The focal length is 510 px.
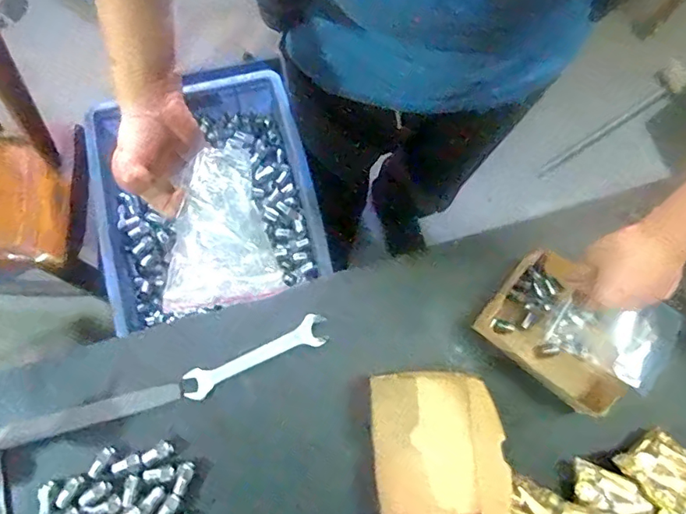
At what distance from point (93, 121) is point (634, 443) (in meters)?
0.820

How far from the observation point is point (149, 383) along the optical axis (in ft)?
1.923

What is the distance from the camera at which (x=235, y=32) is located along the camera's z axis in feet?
4.344

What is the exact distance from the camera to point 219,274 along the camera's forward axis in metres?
0.401

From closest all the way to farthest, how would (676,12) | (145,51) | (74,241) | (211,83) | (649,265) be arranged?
(145,51) < (649,265) < (676,12) < (211,83) < (74,241)

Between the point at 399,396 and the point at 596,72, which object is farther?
the point at 596,72

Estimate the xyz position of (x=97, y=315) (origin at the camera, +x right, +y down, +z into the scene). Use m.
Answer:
(-0.567, 0.134, 1.135)

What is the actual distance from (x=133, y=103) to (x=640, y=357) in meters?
0.574

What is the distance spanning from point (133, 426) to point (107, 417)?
0.108ft

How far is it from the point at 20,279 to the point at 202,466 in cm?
84.5

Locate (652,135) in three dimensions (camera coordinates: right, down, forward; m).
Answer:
(0.385, -0.152, 0.672)

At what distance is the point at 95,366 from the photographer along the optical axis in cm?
60.3

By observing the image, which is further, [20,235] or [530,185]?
[20,235]

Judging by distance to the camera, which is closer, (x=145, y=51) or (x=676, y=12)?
(x=145, y=51)

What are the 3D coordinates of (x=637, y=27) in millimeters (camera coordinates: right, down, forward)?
(370, -291, 679)

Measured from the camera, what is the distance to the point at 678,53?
63.7cm

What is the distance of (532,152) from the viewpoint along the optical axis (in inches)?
29.61

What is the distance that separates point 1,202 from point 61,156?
0.133 meters

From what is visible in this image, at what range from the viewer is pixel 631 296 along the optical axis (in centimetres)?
50.6

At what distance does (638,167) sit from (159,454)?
2.239ft

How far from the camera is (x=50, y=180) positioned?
866 mm

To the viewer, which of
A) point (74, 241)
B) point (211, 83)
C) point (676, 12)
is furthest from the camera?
point (74, 241)

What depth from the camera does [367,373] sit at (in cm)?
63.9
